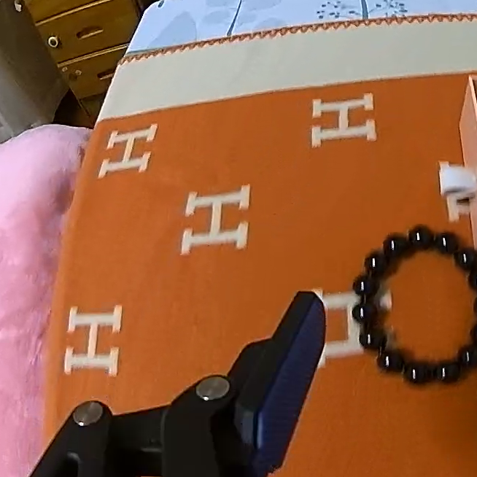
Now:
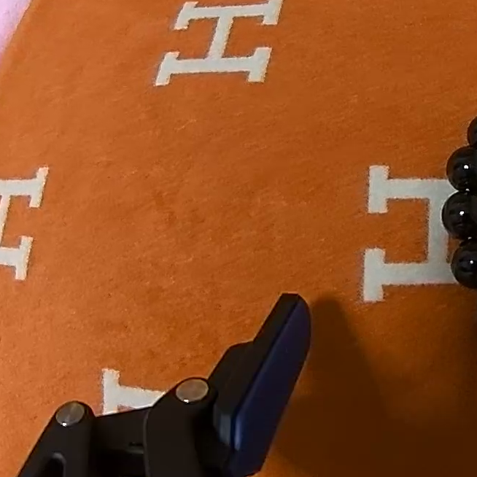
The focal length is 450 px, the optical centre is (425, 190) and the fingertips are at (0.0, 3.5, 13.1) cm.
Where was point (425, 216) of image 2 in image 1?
[345, 315]
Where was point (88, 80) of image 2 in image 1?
[135, 249]
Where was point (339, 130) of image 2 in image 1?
[294, 271]
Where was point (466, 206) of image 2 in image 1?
[364, 306]
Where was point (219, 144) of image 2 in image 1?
[227, 286]
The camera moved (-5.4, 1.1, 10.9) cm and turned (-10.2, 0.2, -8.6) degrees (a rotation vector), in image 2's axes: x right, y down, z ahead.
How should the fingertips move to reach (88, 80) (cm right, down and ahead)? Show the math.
Match in image 1: (135, 249)
Lens distortion: too large to triangulate
Depth by eye ≈ 14.4 cm
Right of the camera ≈ -14.0 cm
Down from the camera ≈ -4.6 cm
From the fingertips = (right, down, depth) − fingertips = (-14.0, -4.6, 14.4) − (0.0, 3.5, 13.1) = (-14.0, -8.1, 1.3) cm
Between the fingers? no
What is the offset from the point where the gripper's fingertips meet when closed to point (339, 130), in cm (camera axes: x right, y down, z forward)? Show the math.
Match in image 1: (294, 271)
Lens distortion: too large to triangulate
Depth by eye ≈ 15.3 cm
Right of the camera = (x − centre x) × depth / focal length = (339 − 425) × 15.3 / 450 = -2.9 cm
Down from the camera = (y − centre y) × depth / focal length = (130 − 190) × 15.3 / 450 = -2.0 cm
From the fingertips = (right, down, depth) − fingertips = (-2.9, -2.0, 15.3) − (0.0, 3.5, 13.1) = (-2.9, -5.5, 2.2) cm
Between the fingers? no
